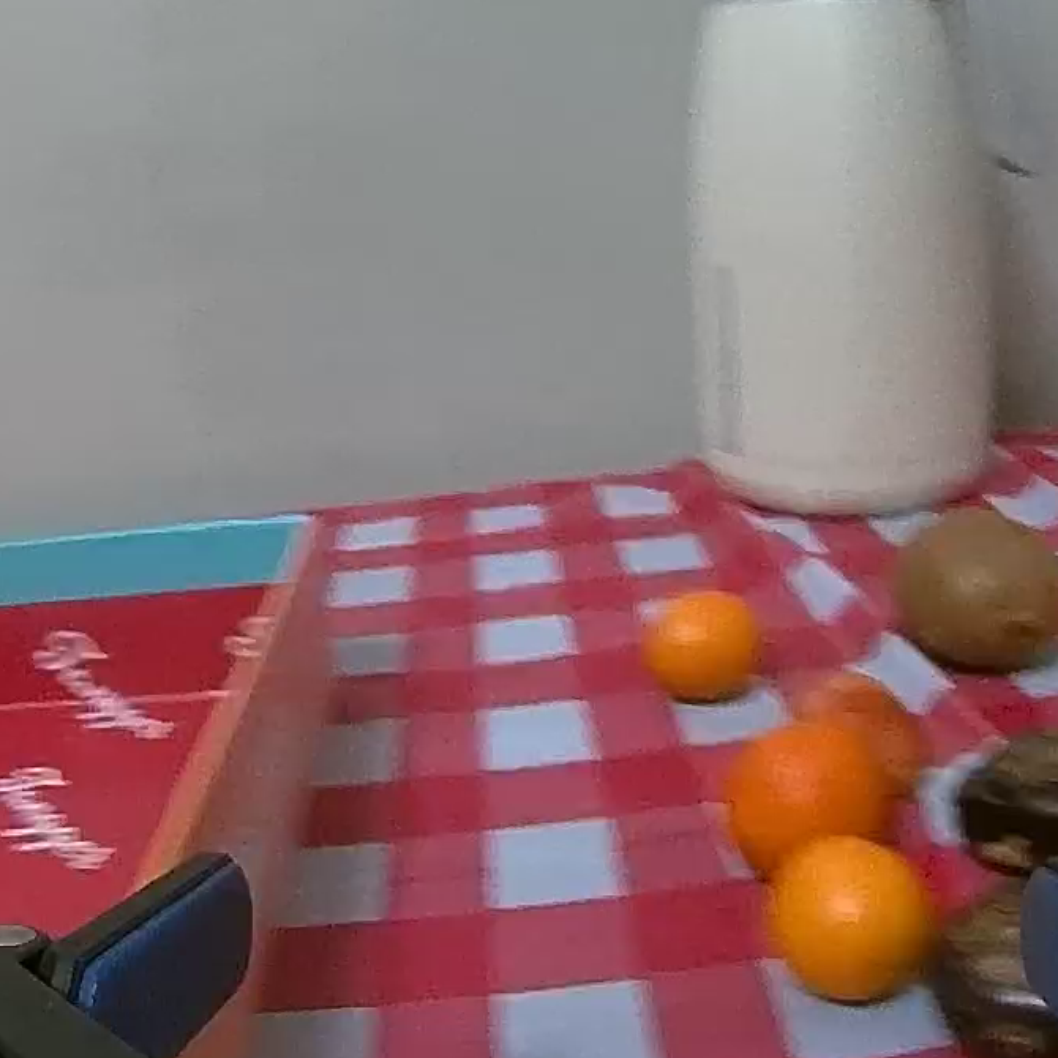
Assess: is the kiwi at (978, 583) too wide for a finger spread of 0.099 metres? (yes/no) no
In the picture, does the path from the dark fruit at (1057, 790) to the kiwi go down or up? up
